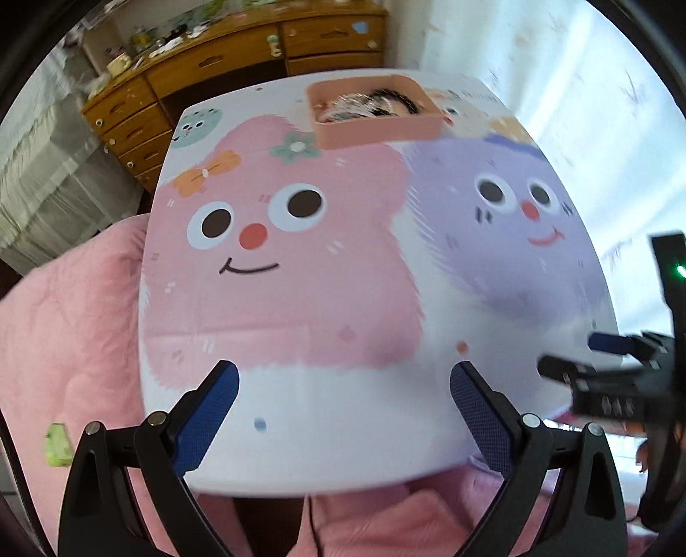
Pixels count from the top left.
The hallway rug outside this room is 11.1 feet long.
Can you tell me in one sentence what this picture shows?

A table covered with a cloth of fluffy pink and purple cartoon characters holds a pink tray of small items, with gripper jaws in front and a wooden desk with drawers behind.

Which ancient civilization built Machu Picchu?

The Inca

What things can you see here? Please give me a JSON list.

["table with a cartoon-print cover", "pink tray", "black bracelet-like loop", "wooden desk with drawers", "white curtain", "pink fabric", "gripper jaws with blue pads"]

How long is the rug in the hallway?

11.1 feet

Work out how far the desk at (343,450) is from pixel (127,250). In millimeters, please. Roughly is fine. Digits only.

584

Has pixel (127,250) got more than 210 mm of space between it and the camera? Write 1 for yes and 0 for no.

1

